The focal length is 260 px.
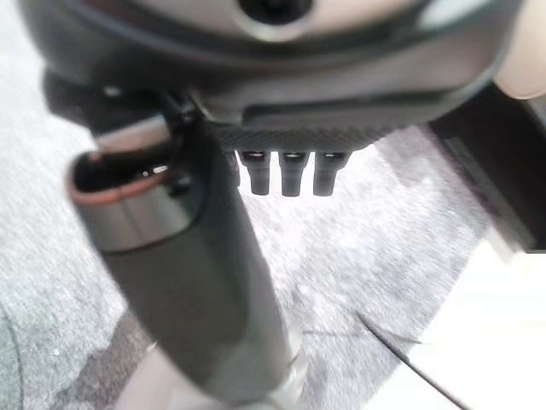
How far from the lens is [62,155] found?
0.48 m

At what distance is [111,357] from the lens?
45.4cm

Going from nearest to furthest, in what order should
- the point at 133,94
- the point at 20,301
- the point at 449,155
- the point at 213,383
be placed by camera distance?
the point at 133,94 < the point at 213,383 < the point at 20,301 < the point at 449,155

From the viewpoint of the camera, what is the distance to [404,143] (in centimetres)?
62.6

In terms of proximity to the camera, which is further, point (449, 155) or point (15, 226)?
point (449, 155)

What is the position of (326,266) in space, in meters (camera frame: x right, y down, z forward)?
(0.121, 0.115, 0.553)

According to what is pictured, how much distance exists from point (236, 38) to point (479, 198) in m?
0.80

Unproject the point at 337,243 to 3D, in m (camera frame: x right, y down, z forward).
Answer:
(0.148, 0.069, 0.564)

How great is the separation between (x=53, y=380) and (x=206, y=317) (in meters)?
0.57

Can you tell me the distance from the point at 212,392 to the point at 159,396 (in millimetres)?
104

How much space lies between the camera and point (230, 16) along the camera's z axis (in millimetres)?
42

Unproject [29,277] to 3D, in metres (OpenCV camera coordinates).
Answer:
(-0.416, 0.113, 0.449)

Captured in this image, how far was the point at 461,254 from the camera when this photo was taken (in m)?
0.62

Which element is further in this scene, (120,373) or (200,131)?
(120,373)

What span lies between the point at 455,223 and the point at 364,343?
36.5 cm

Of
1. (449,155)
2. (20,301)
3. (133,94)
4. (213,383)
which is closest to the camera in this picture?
(133,94)

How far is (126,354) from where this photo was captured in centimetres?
45.9

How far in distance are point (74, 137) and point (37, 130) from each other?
0.06m

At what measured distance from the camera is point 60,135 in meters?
0.48

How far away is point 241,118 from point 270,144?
25 mm

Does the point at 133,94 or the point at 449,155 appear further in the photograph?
the point at 449,155

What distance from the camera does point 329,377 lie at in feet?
1.74

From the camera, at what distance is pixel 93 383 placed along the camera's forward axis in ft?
1.46
